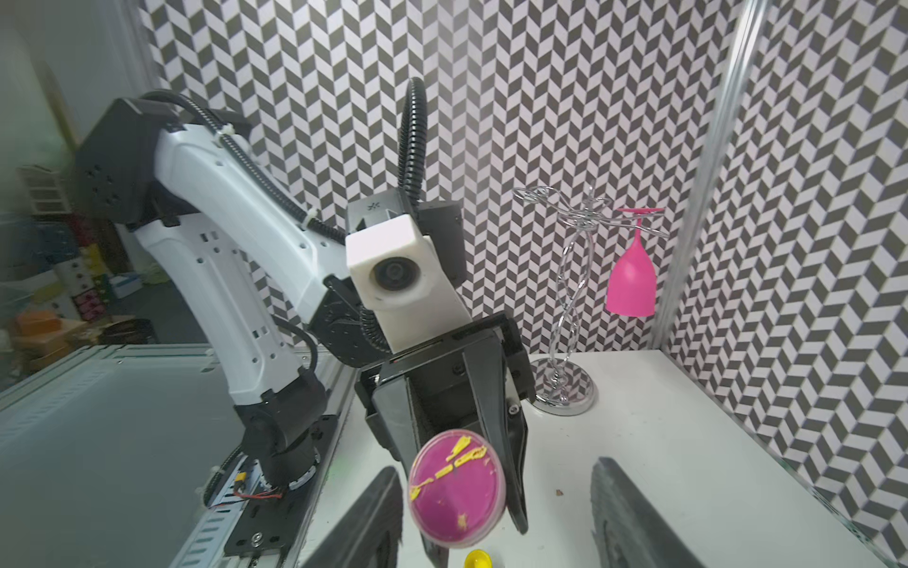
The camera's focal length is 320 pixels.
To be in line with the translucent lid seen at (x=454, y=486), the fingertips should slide twelve millimetres left.
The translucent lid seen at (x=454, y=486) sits one hundred nine millimetres from the camera.
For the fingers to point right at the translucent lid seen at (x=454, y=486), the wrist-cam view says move down.
